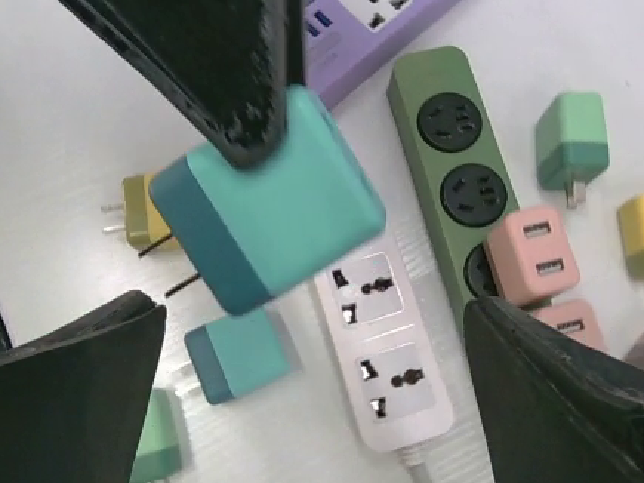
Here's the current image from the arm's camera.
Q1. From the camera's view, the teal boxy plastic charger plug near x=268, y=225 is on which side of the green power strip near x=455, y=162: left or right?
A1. Left.

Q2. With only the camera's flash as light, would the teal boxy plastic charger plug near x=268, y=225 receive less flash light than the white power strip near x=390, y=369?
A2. No.

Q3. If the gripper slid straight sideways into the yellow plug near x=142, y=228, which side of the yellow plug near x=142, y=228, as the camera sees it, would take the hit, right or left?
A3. Right.

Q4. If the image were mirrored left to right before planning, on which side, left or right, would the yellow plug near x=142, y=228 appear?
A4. Right.

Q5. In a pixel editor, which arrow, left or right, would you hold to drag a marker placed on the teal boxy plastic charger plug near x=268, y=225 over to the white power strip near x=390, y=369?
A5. Right.

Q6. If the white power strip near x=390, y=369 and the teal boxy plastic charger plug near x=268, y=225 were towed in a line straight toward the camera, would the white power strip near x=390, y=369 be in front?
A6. No.

